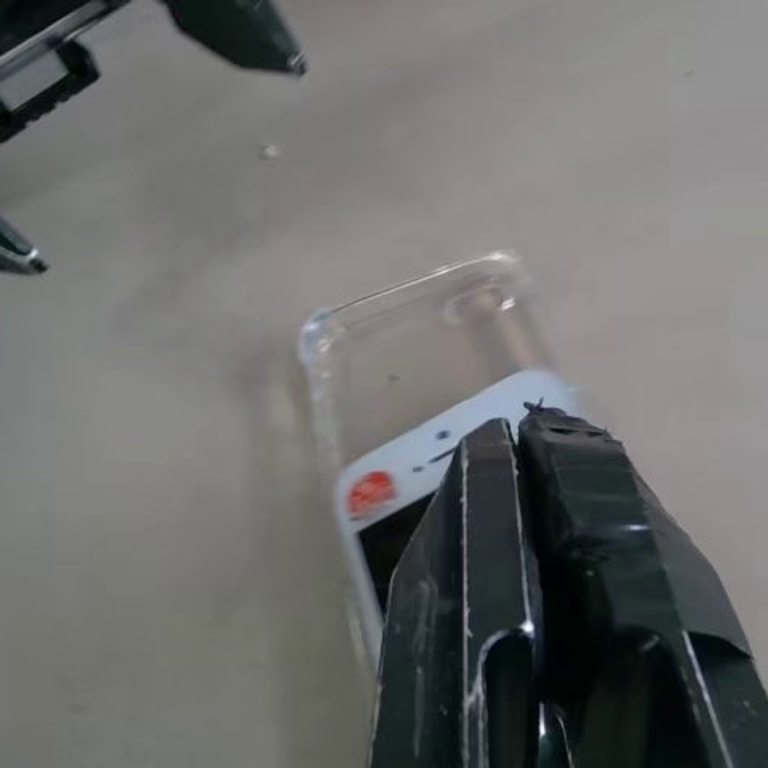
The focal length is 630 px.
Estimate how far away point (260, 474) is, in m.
0.154
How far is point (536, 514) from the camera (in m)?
0.070
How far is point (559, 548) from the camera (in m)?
0.064
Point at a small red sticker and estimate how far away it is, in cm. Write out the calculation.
Position in the image: (376, 488)
Edge pixels: (349, 504), (392, 479)
Span in pixels = sqrt((392 - 349)^2 + (504 - 479)^2) = 50 px
Real span: about 1.1 cm
Depth = focal length * real span / span in pixels = 630 * 1.1 / 50 = 13.9 cm
